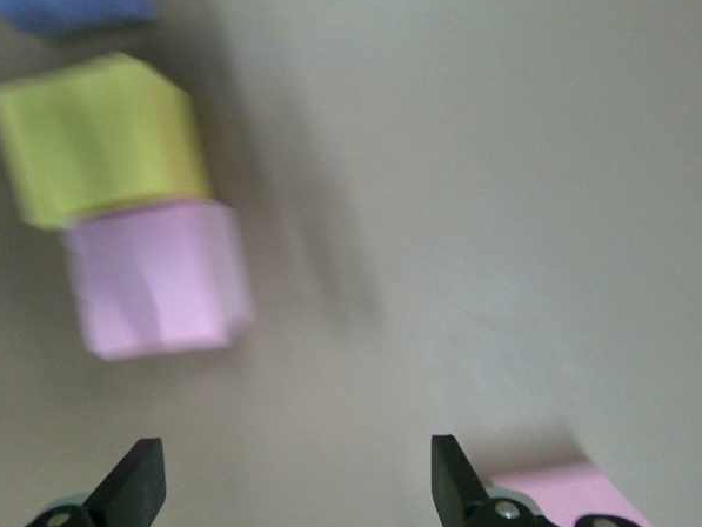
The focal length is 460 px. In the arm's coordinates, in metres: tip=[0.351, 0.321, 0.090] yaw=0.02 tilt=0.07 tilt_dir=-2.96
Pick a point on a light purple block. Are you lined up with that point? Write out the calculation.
Light purple block: at (156, 271)
Going straight down, the gripper lands at: (318, 361)
Offset right in the image ≈ -0.067 m
Offset up in the image ≈ 0.058 m
Image right, in the arm's axes = (cos(yaw), sin(yaw)) = (cos(0.02), sin(0.02)) = (1.000, 0.020)
Image up, in the arm's axes = (-sin(yaw), cos(yaw)) = (-0.020, 1.000)
Move = offset right * image right + offset up * image up = -0.067 * (1.000, 0.020) + 0.058 * (-0.020, 1.000) = (-0.068, 0.057) m
Target = tip + move = (0.351, 0.321) + (-0.068, 0.057) = (0.283, 0.378) m
Length of the move = sqrt((-0.068)^2 + 0.057^2) = 0.089 m
Lined up (within 0.02 m)? 0.089 >= 0.02, so no
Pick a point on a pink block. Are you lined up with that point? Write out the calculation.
Pink block: at (569, 492)
Going straight down, the gripper lands at: (318, 361)
Offset right in the image ≈ 0.140 m
Offset up in the image ≈ -0.074 m
Image right, in the arm's axes = (cos(yaw), sin(yaw)) = (cos(0.02), sin(0.02)) = (1.000, 0.020)
Image up, in the arm's axes = (-sin(yaw), cos(yaw)) = (-0.020, 1.000)
Move = offset right * image right + offset up * image up = 0.140 * (1.000, 0.020) + (-0.074) * (-0.020, 1.000) = (0.141, -0.071) m
Target = tip + move = (0.351, 0.321) + (0.141, -0.071) = (0.492, 0.250) m
Length of the move = sqrt(0.141^2 + (-0.071)^2) = 0.158 m
Lined up (within 0.02 m)? 0.158 >= 0.02, so no
